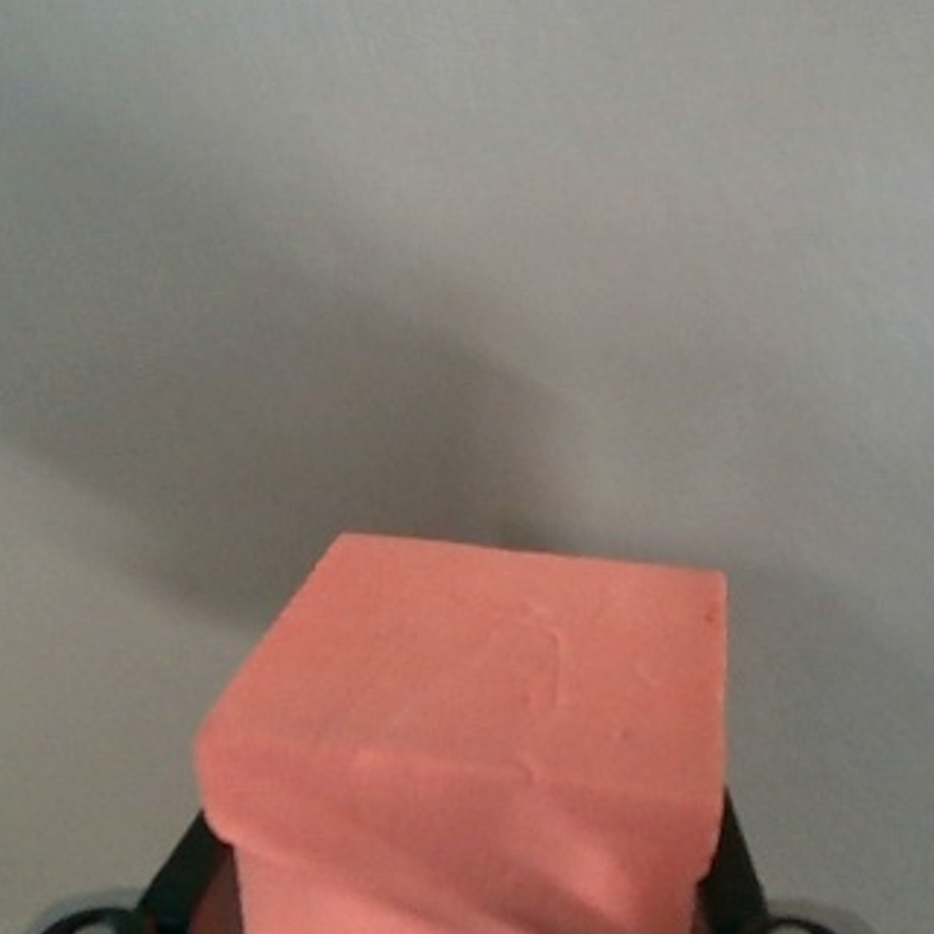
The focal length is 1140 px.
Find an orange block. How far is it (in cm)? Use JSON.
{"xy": [459, 760], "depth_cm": 12.8}
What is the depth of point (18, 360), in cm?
23.6
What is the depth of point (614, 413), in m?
0.231
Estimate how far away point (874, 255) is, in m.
0.219
